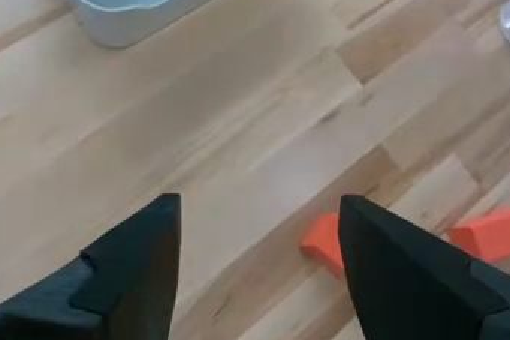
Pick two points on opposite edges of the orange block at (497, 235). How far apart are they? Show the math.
True span: about 3.1 cm
Edges: (490, 215), (504, 256)
Span in pixels = sqrt((504 - 490)^2 + (256 - 215)^2) = 43 px
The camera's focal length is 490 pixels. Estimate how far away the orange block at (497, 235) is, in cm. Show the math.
Distance from the camera = focal length * true span / span in pixels = 490 * 3.1 / 43 = 35.3 cm
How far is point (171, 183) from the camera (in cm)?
35.3
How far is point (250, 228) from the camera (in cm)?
35.6
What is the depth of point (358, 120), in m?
0.391
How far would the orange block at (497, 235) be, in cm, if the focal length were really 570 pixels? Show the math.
Distance from the camera = focal length * true span / span in pixels = 570 * 3.1 / 43 = 41.1 cm
